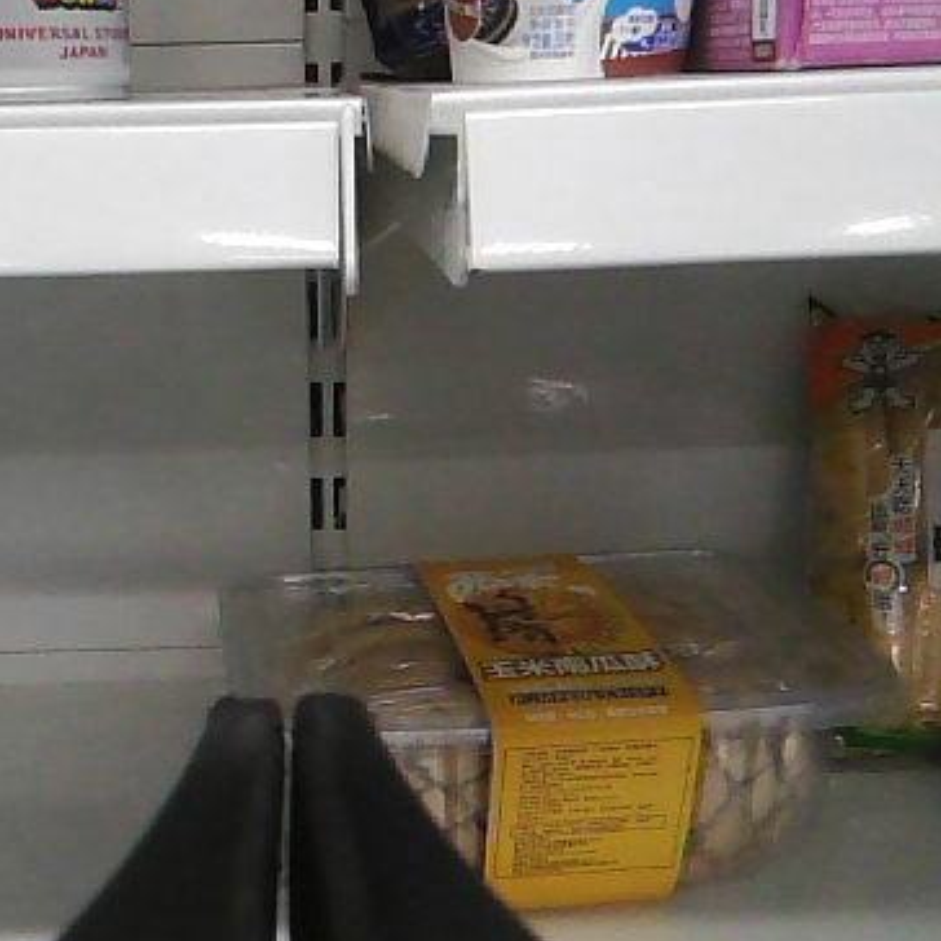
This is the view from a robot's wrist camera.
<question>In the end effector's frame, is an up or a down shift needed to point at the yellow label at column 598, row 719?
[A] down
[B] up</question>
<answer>A</answer>
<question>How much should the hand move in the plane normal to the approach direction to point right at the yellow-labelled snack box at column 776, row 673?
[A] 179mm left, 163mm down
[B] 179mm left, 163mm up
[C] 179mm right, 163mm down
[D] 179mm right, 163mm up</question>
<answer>C</answer>
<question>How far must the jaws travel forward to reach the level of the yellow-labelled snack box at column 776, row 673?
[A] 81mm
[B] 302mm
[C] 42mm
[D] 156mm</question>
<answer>B</answer>
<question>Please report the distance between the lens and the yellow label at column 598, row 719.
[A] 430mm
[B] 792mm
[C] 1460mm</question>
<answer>A</answer>
